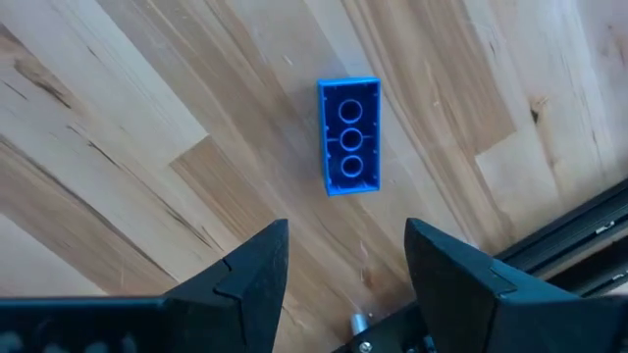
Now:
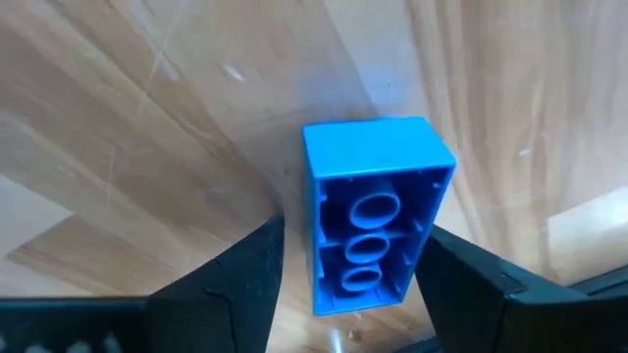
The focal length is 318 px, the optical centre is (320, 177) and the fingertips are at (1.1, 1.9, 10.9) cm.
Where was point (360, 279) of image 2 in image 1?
[351, 168]
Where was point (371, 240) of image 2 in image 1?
[352, 133]
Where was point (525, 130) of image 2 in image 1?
[431, 90]
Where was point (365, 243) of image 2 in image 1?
[349, 137]
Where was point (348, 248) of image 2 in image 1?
[341, 139]
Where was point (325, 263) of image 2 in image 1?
[331, 146]
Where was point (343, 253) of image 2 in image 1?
[339, 142]
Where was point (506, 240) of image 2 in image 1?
[453, 176]
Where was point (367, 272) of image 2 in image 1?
[354, 159]
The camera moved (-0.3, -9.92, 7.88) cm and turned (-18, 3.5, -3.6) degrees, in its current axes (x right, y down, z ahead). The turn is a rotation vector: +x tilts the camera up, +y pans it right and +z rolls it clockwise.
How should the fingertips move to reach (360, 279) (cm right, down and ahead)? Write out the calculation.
Same point in image 1: (351, 168)
Lens distortion: small
Without the rotation = (351, 168) rotated by (18, -3.5, 3.6) degrees = (336, 65)
Parallax in y = 65 − 279 = -214 px
Pixels from centre = 65 − 177 = -112 px
Depth = (focal length × move down − pixels from centre × move ahead) ÷ parallax = (318 × (-9.92) − (-112) × 7.88) ÷ (-214) = (-3154.56 − (-882.56)) ÷ (-214) = -2272 ÷ (-214) = 10.6 cm
Right of the camera = (x − centre x) × depth ÷ focal length = (360 − 320) × 10.6 ÷ 318 = 1.3 cm
Down from the camera = (y − centre y) × depth ÷ focal length = (279 − 177) × 10.6 ÷ 318 = 3.4 cm
From the fingertips = (right, down, depth) − fingertips = (1.3, 3.4, 10.6) − (1.1, 1.9, 10.9) = (0.2, 1.5, -0.3) cm
Between the fingers? maybe
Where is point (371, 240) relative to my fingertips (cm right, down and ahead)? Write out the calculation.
Same point in image 1: (352, 133)
Lens distortion: small
Without the rotation = (352, 133) rotated by (18, -3.5, 3.6) degrees = (341, 25)
Parallax in y = 25 − 240 = -215 px
Pixels from centre = 25 − 177 = -152 px
Depth = (focal length × move down − pixels from centre × move ahead) ÷ parallax = (318 × (-9.92) − (-152) × 7.88) ÷ (-215) = (-3154.56 − (-1197.76)) ÷ (-215) = -1956.8 ÷ (-215) = 9.1 cm
Right of the camera = (x − centre x) × depth ÷ focal length = (371 − 320) × 9.1 ÷ 318 = 1.5 cm
Down from the camera = (y − centre y) × depth ÷ focal length = (240 − 177) × 9.1 ÷ 318 = 1.8 cm
From the fingertips = (right, down, depth) − fingertips = (1.5, 1.8, 9.1) − (1.1, 1.9, 10.9) = (0.4, -0.1, -1.8) cm
Between the fingers? yes
